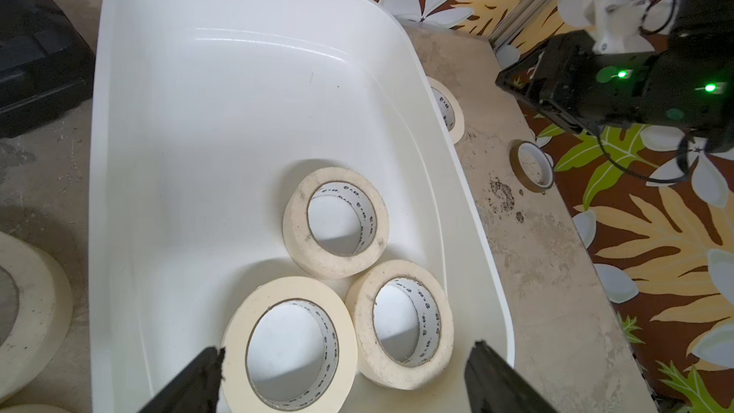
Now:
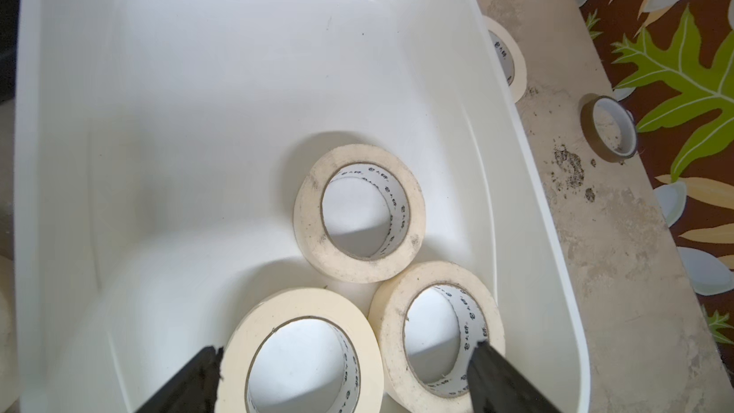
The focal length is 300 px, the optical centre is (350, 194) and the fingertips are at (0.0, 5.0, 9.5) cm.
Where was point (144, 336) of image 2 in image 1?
[159, 319]
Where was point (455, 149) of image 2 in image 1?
[411, 175]
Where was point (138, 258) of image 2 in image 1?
[158, 252]
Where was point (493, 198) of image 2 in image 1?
[440, 211]
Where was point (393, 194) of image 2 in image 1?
[363, 207]
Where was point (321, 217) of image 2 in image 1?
[307, 221]
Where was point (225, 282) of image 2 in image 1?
[225, 275]
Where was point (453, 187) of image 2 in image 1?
[410, 205]
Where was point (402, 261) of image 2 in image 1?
[371, 258]
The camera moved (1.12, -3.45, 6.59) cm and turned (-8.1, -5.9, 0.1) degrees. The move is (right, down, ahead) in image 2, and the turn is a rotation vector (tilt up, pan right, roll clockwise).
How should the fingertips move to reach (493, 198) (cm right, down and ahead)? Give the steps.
In image 1: (440, 211)
Lens distortion: small
Without the rotation = (440, 211) rotated by (8.1, 5.9, -0.1) degrees = (475, 168)
Disparity in y = 168 - 198 = -30 px
Pixels from centre = 168 - 194 = -26 px
Depth = (focal length × move down - pixels from centre × move ahead) / disparity = (300 × (-3.45) - (-26) × 6.59) / (-30) = (-1035 - (-171.34)) / (-30) = -863.66 / (-30) = 28.8 cm
Right of the camera = (x - centre x) × depth / focal length = (493 - 350) × 28.8 / 300 = 13.7 cm
Down from the camera = (y - centre y) × depth / focal length = (198 - 194) × 28.8 / 300 = 0.4 cm
From the fingertips = (right, down, depth) - fingertips = (13.7, 0.4, 28.8) - (0.0, 5.0, 9.5) = (13.7, -4.6, 19.3) cm
If I closed now, would that point be between the fingertips? no
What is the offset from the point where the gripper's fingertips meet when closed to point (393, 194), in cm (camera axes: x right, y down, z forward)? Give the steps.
In image 1: (363, 207)
Lens distortion: small
Without the rotation = (363, 207) rotated by (8.1, 5.9, -0.1) degrees = (394, 164)
Disparity in y = 164 - 194 = -30 px
Pixels from centre = 164 - 194 = -30 px
Depth = (focal length × move down - pixels from centre × move ahead) / disparity = (300 × (-3.45) - (-30) × 6.59) / (-30) = (-1035 - (-197.7)) / (-30) = -837.3 / (-30) = 27.9 cm
Right of the camera = (x - centre x) × depth / focal length = (393 - 350) × 27.9 / 300 = 4.0 cm
Down from the camera = (y - centre y) × depth / focal length = (194 - 194) × 27.9 / 300 = 0.0 cm
From the fingertips = (right, down, depth) - fingertips = (4.0, 0.0, 27.9) - (0.0, 5.0, 9.5) = (4.0, -5.0, 18.4) cm
If I closed now, would that point be between the fingertips? no
